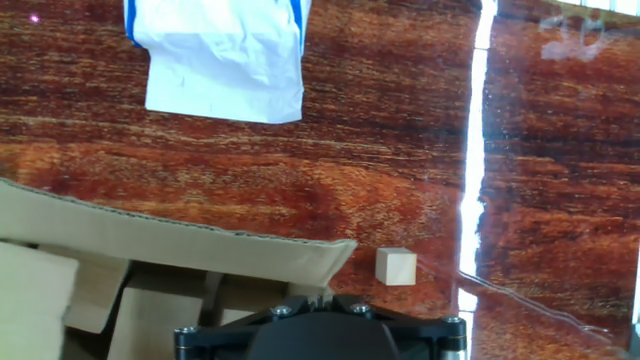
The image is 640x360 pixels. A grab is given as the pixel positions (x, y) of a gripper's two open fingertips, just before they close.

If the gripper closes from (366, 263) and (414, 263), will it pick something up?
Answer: Yes

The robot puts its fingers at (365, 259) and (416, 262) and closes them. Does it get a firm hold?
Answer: Yes

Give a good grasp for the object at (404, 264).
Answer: [[383, 294], [398, 233]]

